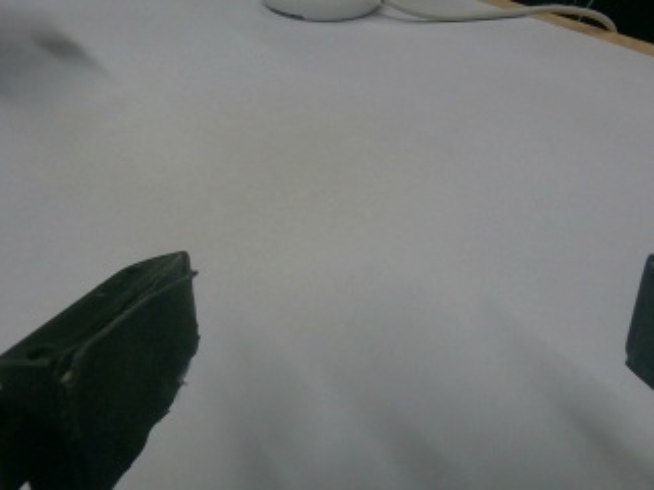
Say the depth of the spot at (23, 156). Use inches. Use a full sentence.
Measured from the camera, the spot at (23, 156) is 10 inches away.
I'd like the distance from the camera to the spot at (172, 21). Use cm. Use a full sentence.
The spot at (172, 21) is at a depth of 39 centimetres.
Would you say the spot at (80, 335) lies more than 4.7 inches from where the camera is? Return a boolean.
False
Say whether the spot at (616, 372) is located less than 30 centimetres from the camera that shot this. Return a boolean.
True
